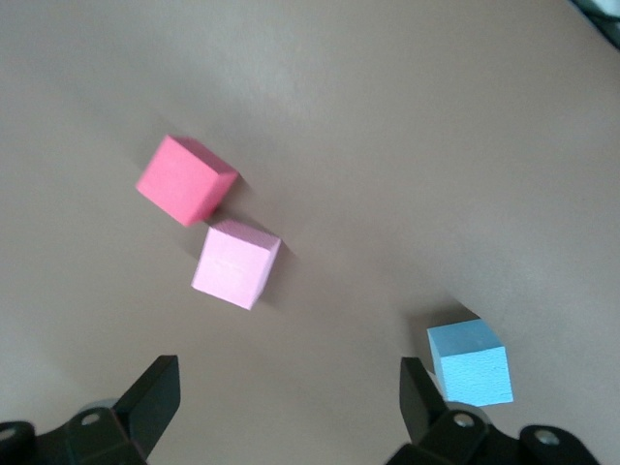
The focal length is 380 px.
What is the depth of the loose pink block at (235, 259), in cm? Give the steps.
Real span ~ 7.9 cm
Endpoints: (220, 298), (249, 226)
Span in the image = sqrt((249 - 220)**2 + (298 - 226)**2) = 78 px
Depth = focal length * real span / span in the image = 380 * 7.9 / 78 = 38.5 cm
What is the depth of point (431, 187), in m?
0.380
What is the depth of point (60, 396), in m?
0.473
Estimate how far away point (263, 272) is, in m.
0.356
